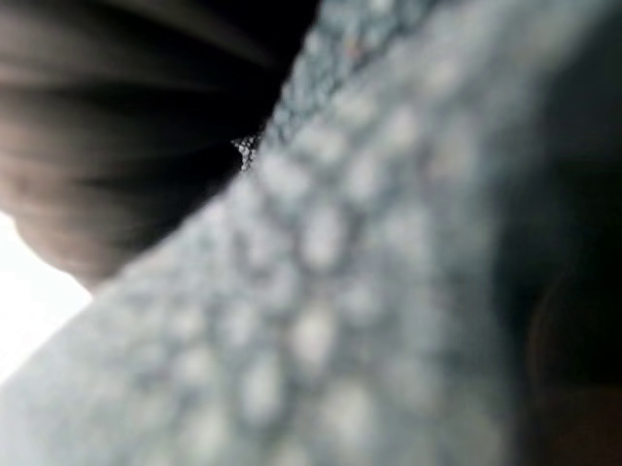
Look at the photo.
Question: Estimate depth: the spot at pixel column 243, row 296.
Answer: About 3 in.

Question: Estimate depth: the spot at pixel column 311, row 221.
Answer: About 3 in.

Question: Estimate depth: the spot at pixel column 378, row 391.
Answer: About 2 in.

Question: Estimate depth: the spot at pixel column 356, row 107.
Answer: About 3 in.

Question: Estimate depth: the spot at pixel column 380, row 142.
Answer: About 3 in.

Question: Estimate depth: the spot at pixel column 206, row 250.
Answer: About 3 in.

